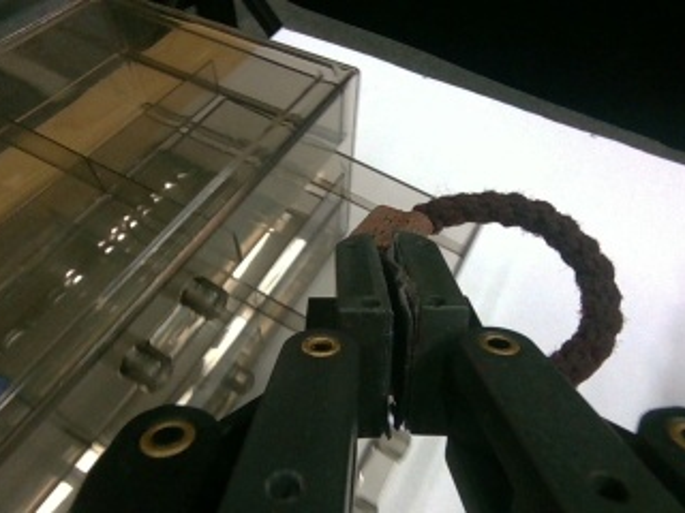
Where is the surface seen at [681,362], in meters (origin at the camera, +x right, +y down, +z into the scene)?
(0.169, 0.053, 0.231)

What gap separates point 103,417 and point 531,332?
0.640 ft

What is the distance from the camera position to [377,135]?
1.034ft

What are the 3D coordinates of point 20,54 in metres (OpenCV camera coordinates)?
(-0.136, -0.085, 0.193)

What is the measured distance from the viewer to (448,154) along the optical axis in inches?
12.03

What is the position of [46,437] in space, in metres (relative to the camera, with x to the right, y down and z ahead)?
(-0.073, 0.044, 0.112)

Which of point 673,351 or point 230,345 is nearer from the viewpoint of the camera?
point 230,345

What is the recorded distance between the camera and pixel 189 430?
60 millimetres

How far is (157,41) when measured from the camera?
21.7cm

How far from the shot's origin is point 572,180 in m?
0.30

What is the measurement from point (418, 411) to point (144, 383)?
0.312 feet

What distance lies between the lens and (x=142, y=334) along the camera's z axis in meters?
0.13

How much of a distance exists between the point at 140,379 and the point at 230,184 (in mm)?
65

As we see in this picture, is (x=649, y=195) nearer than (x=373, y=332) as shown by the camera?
No

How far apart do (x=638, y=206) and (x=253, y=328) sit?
24.8 cm

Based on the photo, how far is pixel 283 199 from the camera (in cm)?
17.3

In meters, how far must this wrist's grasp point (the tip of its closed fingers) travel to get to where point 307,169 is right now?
0.08

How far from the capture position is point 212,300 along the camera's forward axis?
141mm

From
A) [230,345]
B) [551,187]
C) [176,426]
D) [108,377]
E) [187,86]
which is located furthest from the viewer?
[551,187]

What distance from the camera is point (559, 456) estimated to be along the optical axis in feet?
0.17

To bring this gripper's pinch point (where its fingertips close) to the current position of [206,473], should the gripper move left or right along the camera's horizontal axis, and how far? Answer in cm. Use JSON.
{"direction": "left", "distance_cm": 2.5}

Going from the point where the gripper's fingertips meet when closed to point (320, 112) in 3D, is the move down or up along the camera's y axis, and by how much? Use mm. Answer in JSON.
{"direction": "up", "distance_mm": 61}

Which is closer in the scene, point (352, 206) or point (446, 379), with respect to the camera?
point (446, 379)

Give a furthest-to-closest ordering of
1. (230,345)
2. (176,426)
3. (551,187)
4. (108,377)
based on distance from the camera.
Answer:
(551,187) → (230,345) → (108,377) → (176,426)

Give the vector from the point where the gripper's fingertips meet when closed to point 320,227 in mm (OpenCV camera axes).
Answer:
(-19, -21, 104)

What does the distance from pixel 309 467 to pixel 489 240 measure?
236 millimetres

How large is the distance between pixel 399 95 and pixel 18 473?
1.015ft
